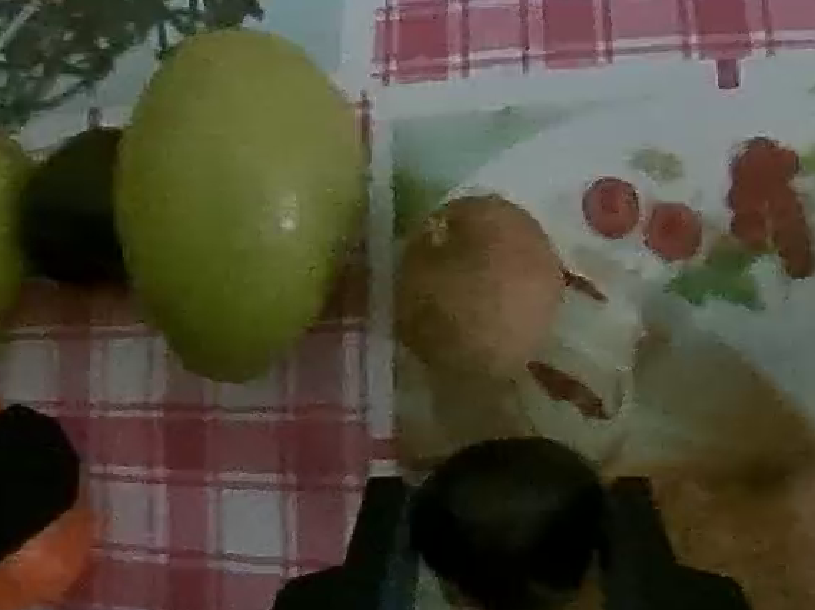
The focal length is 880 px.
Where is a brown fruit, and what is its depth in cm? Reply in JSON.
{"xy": [482, 283], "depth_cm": 12.3}
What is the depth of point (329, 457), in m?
0.14
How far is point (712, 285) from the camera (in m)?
0.14
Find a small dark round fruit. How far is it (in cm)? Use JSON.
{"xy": [511, 545], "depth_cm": 11.7}
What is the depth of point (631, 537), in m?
0.10
